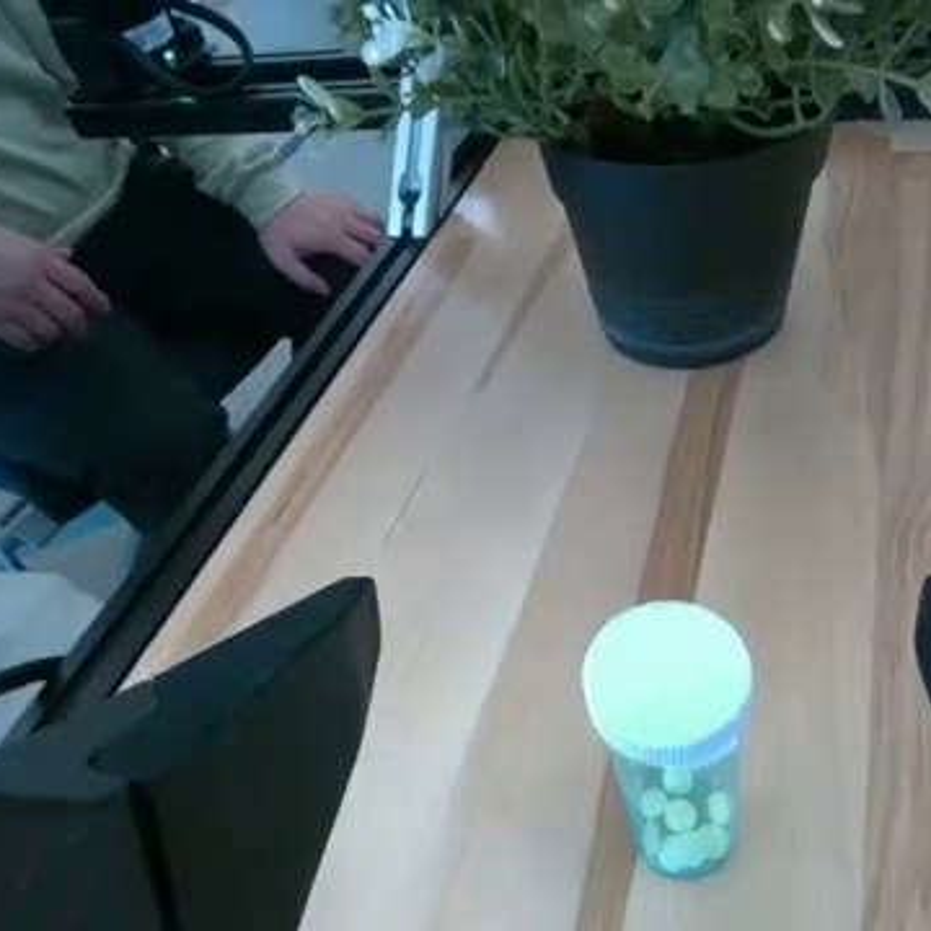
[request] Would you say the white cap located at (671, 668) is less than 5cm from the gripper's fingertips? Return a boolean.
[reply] true
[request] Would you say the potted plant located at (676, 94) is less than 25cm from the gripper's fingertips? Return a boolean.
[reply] true
